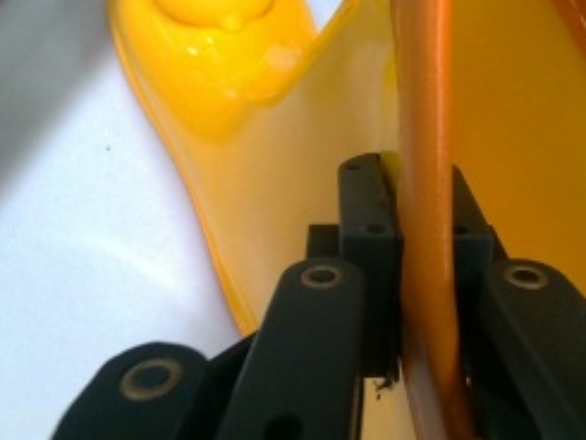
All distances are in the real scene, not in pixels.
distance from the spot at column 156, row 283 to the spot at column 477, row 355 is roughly 18cm
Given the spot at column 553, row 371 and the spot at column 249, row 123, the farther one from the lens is the spot at column 249, row 123.
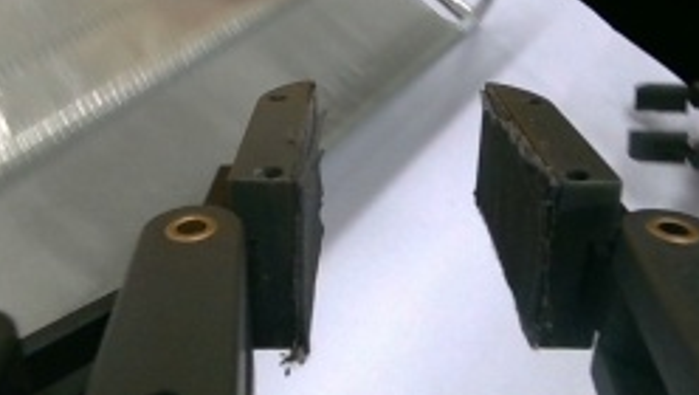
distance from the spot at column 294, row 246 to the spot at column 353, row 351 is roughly 27cm
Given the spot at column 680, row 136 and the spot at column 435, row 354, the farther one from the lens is the spot at column 680, row 136.
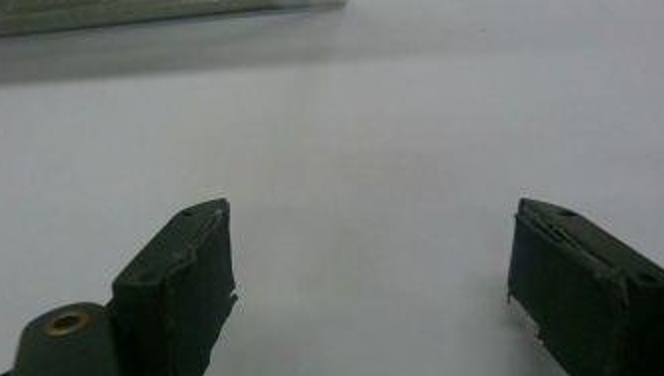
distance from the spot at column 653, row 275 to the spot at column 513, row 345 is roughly 6cm
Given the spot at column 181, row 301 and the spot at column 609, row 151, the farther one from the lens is the spot at column 609, row 151.
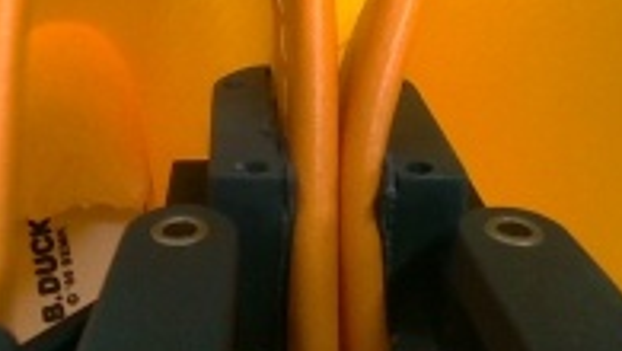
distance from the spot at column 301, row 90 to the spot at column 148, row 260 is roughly 3cm
